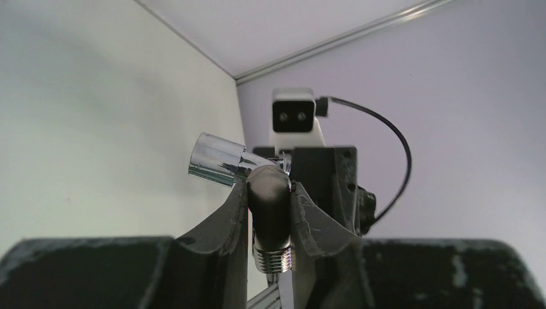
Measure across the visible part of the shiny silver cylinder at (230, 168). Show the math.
Actual size ≈ 2.9 cm
Edge pixels: (225, 184), (239, 144)
Size in the image = √((239 - 225)² + (184 - 144)²) = 42 px
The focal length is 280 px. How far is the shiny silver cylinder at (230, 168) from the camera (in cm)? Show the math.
Distance from the camera = focal length × actual size / size in the image = 280 × 2.9 / 42 = 19.3 cm
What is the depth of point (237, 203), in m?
0.110
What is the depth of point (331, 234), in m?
0.080
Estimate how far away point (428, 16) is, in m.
0.854
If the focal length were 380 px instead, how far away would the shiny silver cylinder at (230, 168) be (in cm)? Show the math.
Distance from the camera = focal length × actual size / size in the image = 380 × 2.9 / 42 = 26.2 cm
